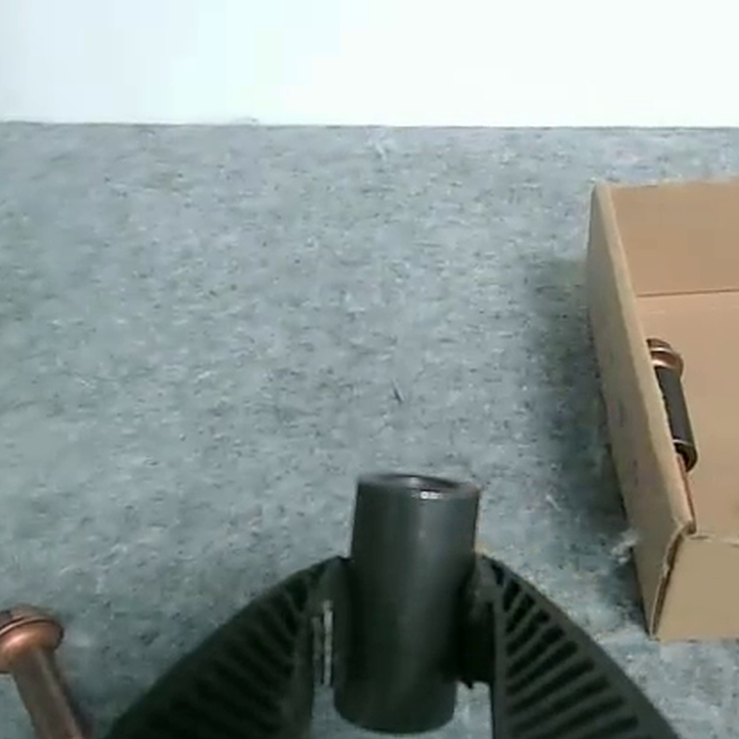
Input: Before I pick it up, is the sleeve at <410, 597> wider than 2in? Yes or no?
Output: No.
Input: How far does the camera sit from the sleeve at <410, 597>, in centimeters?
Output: 11.4cm.
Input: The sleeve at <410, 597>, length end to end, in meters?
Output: 0.037m.
